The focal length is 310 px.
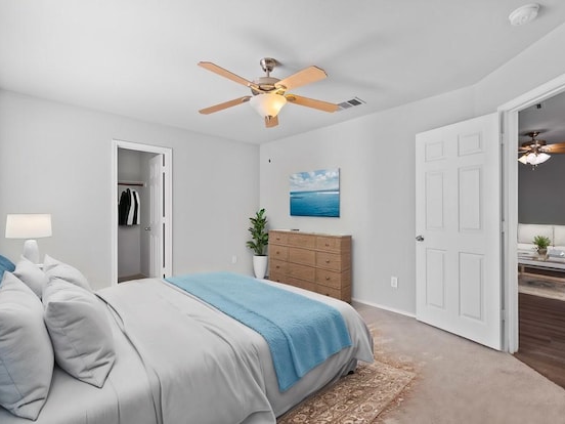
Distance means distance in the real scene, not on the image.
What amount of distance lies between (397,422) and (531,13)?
8.68 ft

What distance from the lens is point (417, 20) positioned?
6.81ft

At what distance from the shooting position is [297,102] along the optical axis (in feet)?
8.71

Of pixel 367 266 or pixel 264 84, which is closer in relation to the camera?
pixel 264 84

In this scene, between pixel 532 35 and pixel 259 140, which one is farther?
pixel 259 140

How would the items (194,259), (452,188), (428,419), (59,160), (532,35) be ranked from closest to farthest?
(428,419), (532,35), (452,188), (59,160), (194,259)

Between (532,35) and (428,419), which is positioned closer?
(428,419)

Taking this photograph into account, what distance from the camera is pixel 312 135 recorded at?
16.0ft

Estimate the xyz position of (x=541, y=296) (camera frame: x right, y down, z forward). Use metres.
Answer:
(3.61, 1.17, 4.24)

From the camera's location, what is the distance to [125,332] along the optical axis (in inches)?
70.6

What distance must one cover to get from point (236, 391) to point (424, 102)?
3462 mm

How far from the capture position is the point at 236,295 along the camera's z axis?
2.40m

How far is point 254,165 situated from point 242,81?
11.6 feet

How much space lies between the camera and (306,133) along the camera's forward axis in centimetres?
499

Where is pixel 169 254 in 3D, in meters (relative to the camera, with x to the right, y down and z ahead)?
(-1.68, 0.63, 4.72)

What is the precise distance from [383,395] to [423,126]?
2832mm

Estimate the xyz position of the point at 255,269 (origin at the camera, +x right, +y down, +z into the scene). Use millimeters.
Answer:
(-478, 1027, 5594)

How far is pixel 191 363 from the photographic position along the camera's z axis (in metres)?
1.49

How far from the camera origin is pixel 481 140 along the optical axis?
112 inches

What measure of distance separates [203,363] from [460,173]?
2.84 metres

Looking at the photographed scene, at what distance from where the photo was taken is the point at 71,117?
3.86 metres

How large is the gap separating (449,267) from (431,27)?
2.19 m

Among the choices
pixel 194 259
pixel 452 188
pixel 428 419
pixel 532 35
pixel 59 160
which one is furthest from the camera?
pixel 194 259
